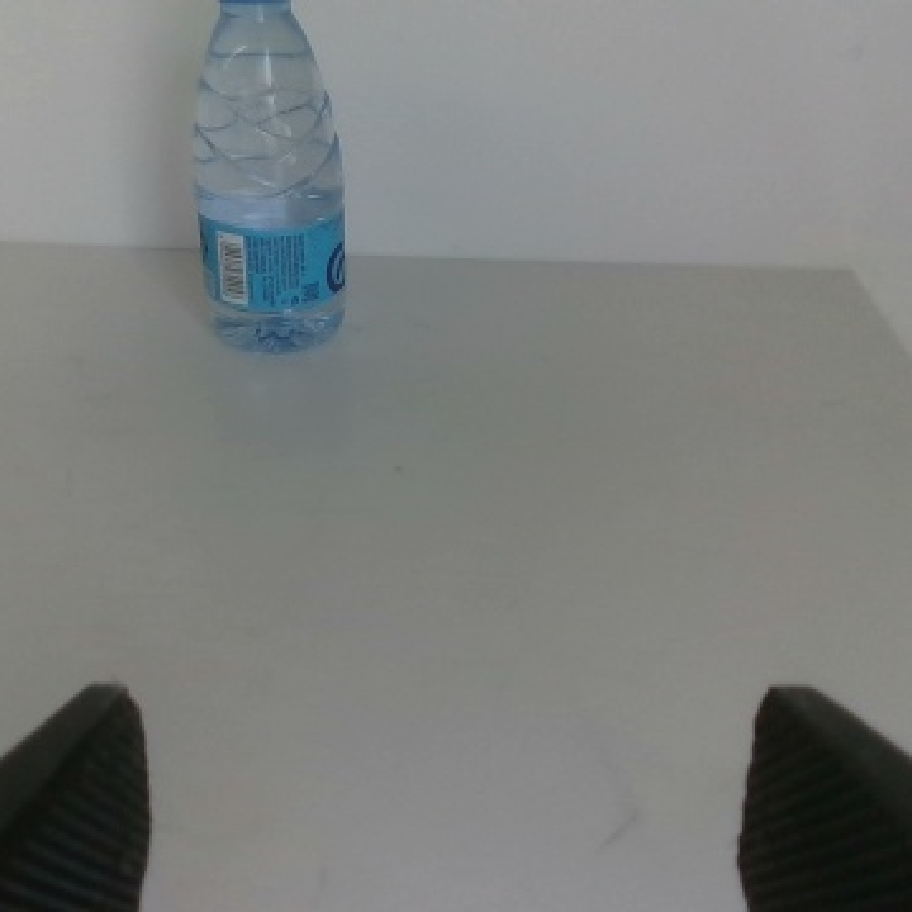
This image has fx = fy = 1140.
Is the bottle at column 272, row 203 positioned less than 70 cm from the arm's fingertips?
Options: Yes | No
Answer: Yes
